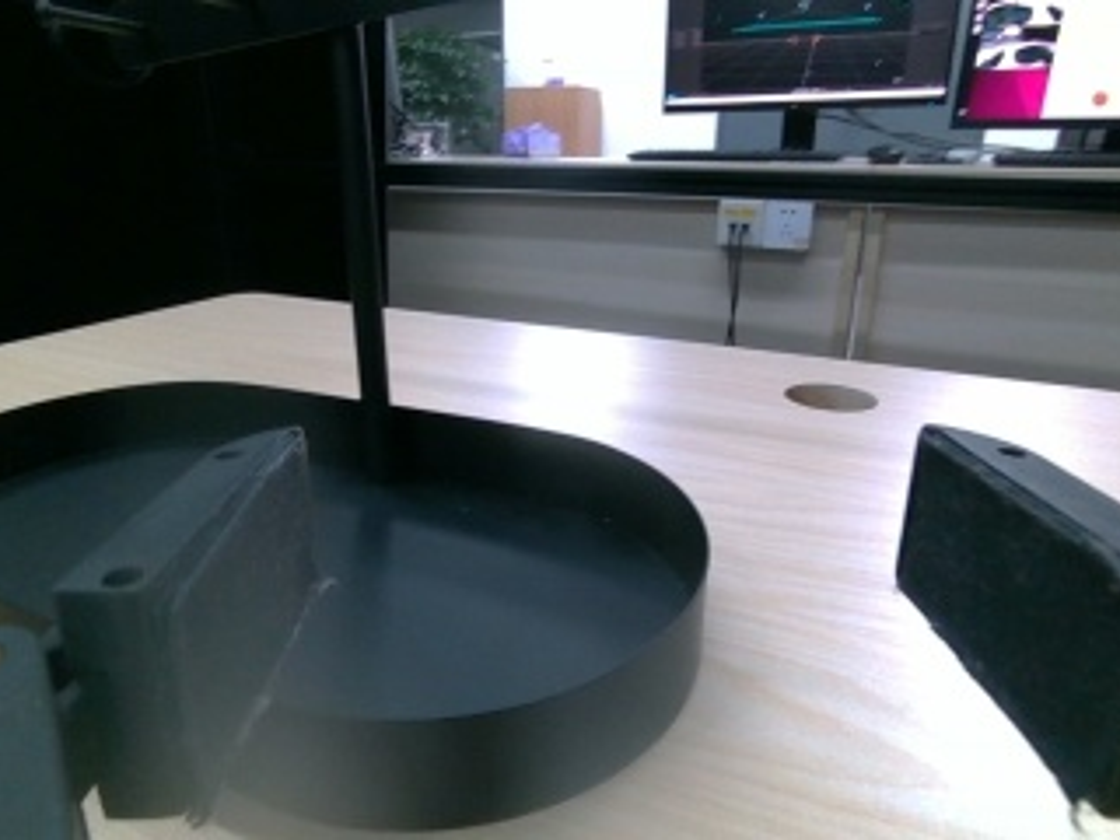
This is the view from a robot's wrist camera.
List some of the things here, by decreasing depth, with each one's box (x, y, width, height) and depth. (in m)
black computer monitor: [662, 0, 300, 147], 1.591 m
white power socket: [718, 200, 45, 48], 1.373 m
white power socket: [760, 200, 52, 52], 1.356 m

